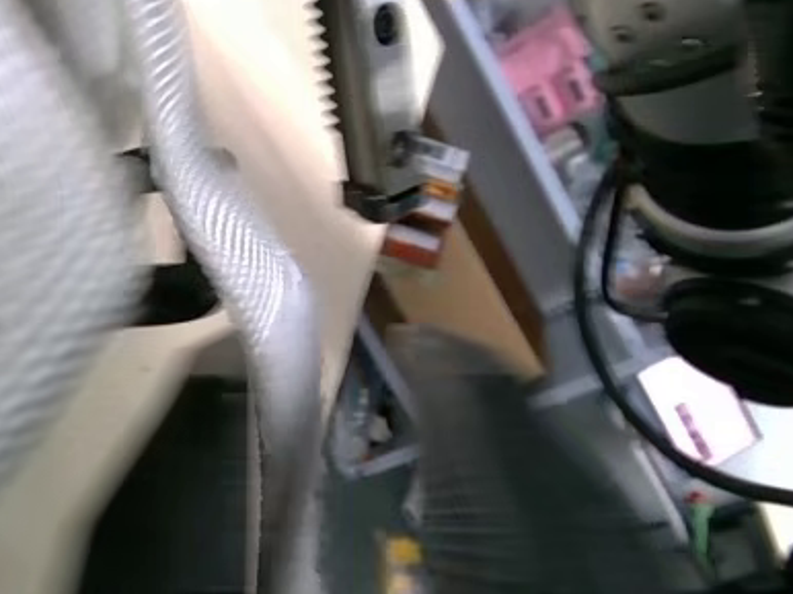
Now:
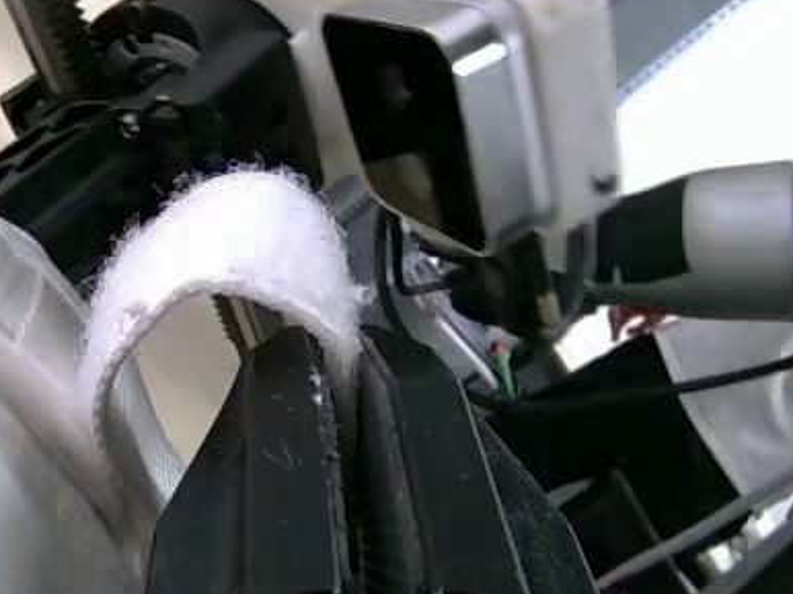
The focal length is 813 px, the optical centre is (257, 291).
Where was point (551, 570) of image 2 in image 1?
on the gripper
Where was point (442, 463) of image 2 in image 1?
on the gripper
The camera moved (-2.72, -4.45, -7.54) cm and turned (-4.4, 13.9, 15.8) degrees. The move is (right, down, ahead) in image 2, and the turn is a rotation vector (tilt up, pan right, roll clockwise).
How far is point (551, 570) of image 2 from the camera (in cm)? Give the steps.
In image 1: it moves with the camera, so can't triangulate
Estimated depth ~ 6.1 cm
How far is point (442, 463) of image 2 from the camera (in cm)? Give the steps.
In image 1: it moves with the camera, so can't triangulate
Estimated depth ~ 6.6 cm
